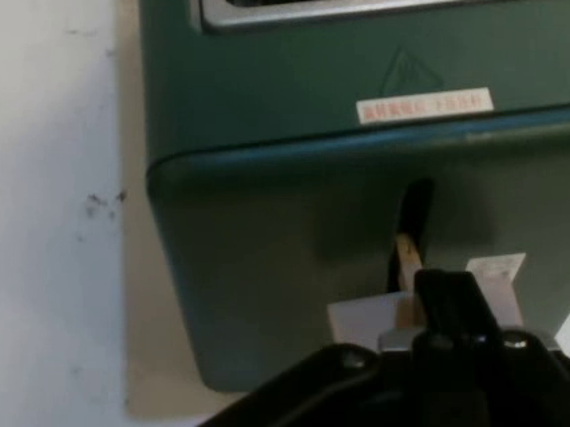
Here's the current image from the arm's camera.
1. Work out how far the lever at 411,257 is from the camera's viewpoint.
20.6 centimetres
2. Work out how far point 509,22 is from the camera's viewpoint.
19.3 centimetres
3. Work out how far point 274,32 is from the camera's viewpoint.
19.3 centimetres
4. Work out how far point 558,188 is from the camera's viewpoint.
19.8 centimetres
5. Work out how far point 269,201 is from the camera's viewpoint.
18.5 centimetres
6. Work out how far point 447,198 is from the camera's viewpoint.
19.6 centimetres
